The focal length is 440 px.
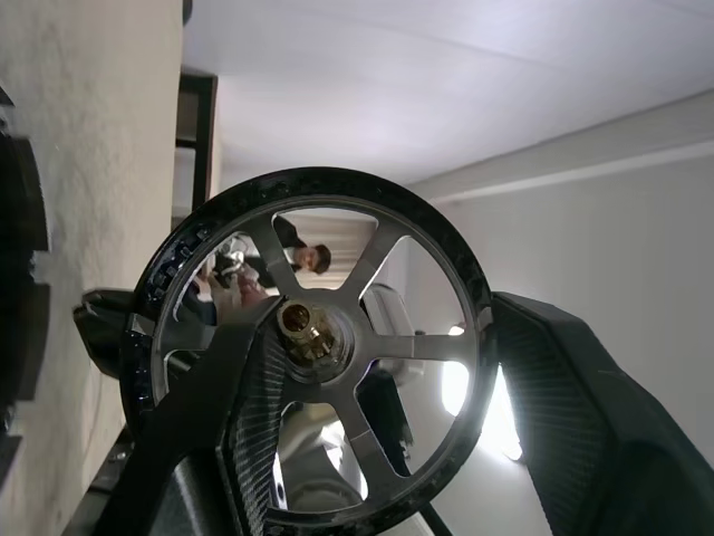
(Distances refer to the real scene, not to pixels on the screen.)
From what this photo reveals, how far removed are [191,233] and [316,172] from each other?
0.102ft

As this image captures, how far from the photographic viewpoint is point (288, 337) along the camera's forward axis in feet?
0.31

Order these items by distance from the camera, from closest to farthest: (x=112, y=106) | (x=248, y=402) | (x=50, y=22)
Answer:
1. (x=248, y=402)
2. (x=50, y=22)
3. (x=112, y=106)

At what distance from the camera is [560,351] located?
2.78 inches

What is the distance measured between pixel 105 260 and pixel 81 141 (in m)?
0.10

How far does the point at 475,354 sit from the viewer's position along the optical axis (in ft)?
0.31

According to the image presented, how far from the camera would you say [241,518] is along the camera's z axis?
62 mm

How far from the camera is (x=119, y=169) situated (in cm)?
36.1

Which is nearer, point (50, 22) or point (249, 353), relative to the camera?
point (249, 353)

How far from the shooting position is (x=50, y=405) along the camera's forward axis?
0.21 meters

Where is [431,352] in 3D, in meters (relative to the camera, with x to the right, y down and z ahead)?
(0.018, 0.019, 0.100)

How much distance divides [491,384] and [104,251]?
315 millimetres

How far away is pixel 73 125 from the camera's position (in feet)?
0.80

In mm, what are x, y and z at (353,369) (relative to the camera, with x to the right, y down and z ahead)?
(0, 23, 101)

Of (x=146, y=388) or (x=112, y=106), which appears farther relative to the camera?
(x=112, y=106)

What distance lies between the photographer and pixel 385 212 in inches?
3.94

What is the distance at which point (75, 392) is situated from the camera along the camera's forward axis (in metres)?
0.25

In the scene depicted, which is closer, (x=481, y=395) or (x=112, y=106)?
(x=481, y=395)

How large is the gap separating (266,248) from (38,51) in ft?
0.58

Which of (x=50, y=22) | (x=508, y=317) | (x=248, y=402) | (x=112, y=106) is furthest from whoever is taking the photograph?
(x=112, y=106)

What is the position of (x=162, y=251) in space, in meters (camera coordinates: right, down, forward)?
(-0.043, -0.004, 0.097)

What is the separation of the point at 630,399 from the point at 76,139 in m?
0.29

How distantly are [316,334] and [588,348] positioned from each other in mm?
54
